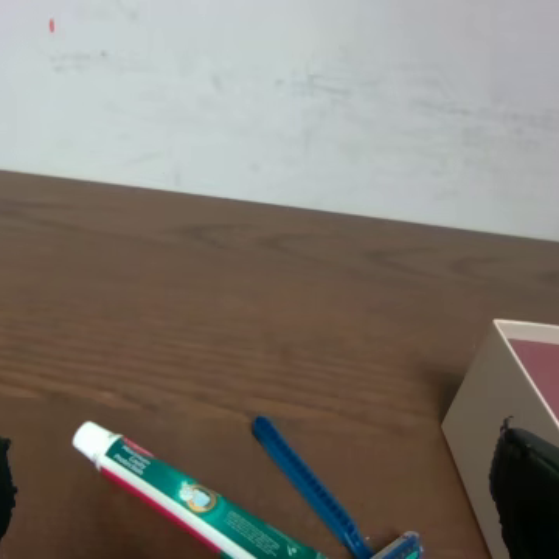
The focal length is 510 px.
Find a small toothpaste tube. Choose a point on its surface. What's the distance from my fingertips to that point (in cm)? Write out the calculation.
Where the fingertips would meet: pixel (237, 459), depth ≈ 9.5 cm
Small toothpaste tube: pixel (236, 534), depth ≈ 24.4 cm
Forward = object depth - fingertip depth = 24.4 - 9.5 = 14.9 cm
Right of the fingertips ≈ -0.2 cm
Down from the fingertips ≈ 8.9 cm
Straight-line distance = √(forward² + right² + down²) = √(14.9² + (-0.2)² + 8.9²) = 17.4 cm
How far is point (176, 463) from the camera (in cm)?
28.9
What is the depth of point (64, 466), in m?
0.278
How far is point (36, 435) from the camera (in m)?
0.292
